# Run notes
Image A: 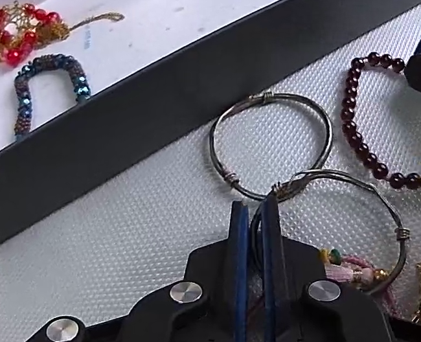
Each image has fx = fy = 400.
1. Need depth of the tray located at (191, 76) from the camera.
about 5.3 inches
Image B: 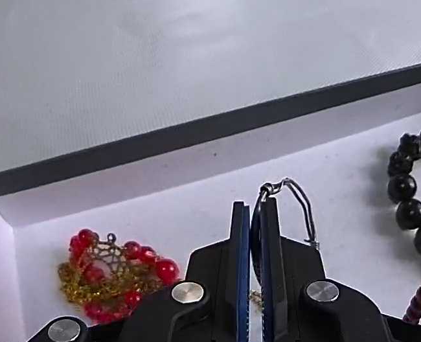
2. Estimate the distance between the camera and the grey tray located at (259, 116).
about 6.8 inches
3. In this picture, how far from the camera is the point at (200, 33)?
about 10.4 inches
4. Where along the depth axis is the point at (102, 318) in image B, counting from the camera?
about 6.0 inches
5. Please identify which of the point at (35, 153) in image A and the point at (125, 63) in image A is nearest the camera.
the point at (35, 153) in image A
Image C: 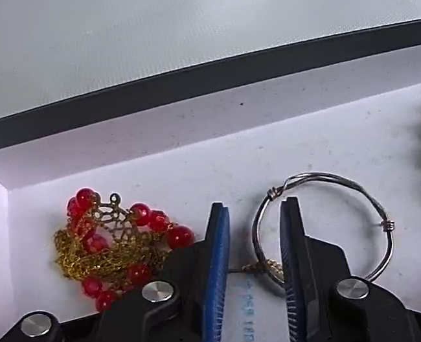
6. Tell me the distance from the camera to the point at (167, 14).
about 8.5 inches
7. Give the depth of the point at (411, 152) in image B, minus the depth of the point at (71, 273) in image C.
1.9 inches
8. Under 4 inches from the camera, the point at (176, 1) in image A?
no
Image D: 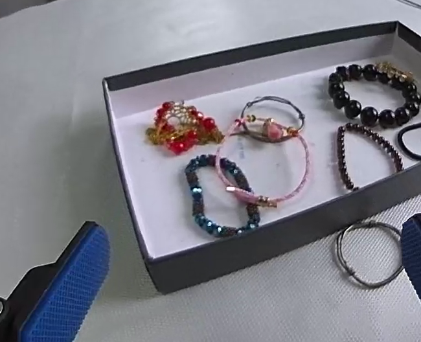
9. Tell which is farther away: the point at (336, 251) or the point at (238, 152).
the point at (238, 152)
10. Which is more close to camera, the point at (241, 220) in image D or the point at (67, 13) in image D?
the point at (241, 220) in image D
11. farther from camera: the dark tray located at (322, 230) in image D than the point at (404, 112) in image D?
no
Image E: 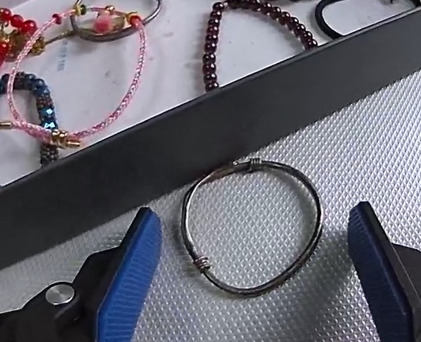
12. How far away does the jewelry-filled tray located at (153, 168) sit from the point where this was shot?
about 4.8 inches
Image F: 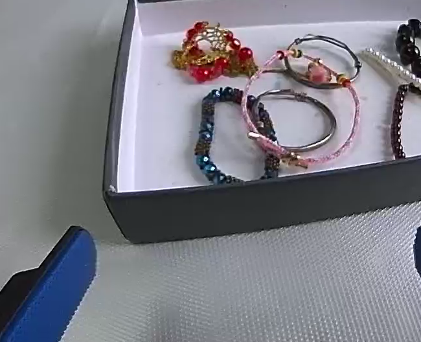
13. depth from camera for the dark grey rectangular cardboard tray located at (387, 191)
about 6.5 inches
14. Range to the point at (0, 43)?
about 11.4 inches
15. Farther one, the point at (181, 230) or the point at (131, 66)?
the point at (131, 66)
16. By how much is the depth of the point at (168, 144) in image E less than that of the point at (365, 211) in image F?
2.6 inches
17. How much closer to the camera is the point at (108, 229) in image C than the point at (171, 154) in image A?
0.9 inches
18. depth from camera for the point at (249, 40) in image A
about 5.3 inches
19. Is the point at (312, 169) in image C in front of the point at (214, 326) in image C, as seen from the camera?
no
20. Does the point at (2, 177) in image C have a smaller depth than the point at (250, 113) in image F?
yes
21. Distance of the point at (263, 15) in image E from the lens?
about 7.1 inches
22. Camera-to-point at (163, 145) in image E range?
about 4.5 inches
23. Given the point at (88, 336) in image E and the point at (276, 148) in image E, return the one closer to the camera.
the point at (88, 336) in image E
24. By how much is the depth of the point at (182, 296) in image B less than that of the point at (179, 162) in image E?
1.7 inches
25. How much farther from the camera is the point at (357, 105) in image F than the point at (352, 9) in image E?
1.2 inches
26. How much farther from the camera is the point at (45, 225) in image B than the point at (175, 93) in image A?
1.7 inches
